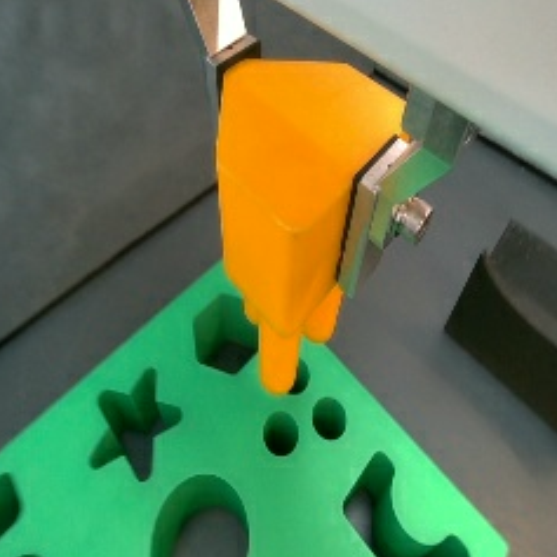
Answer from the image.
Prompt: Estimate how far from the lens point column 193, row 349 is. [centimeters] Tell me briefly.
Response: The distance from the camera to point column 193, row 349 is 25.3cm.

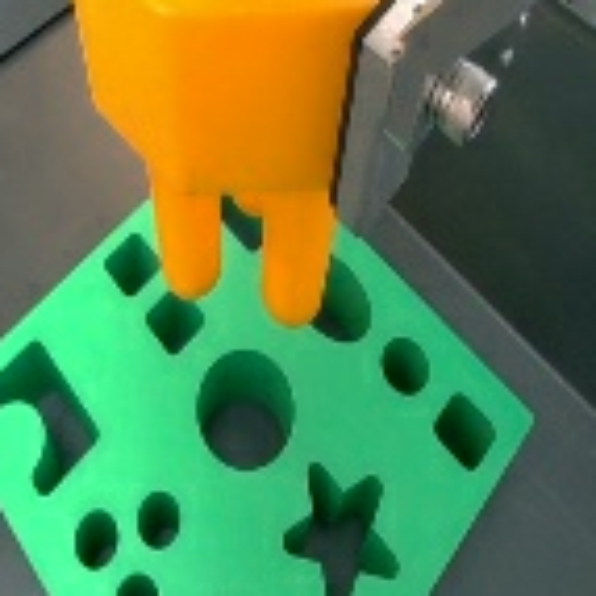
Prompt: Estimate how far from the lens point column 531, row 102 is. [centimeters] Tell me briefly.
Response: The distance from the camera to point column 531, row 102 is 36.8cm.

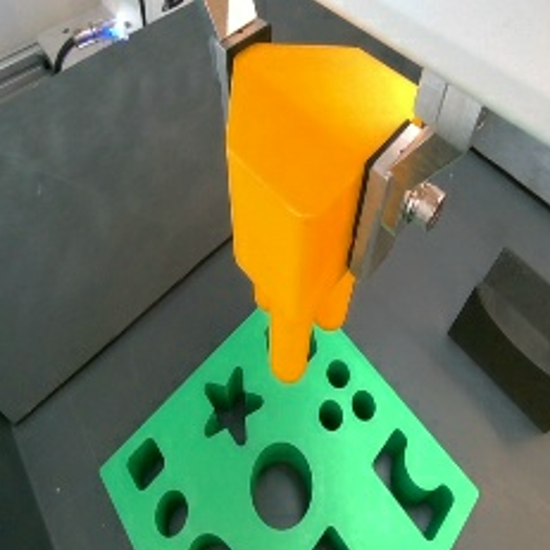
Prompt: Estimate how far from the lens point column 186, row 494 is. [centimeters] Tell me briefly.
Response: The distance from the camera to point column 186, row 494 is 31.0cm.

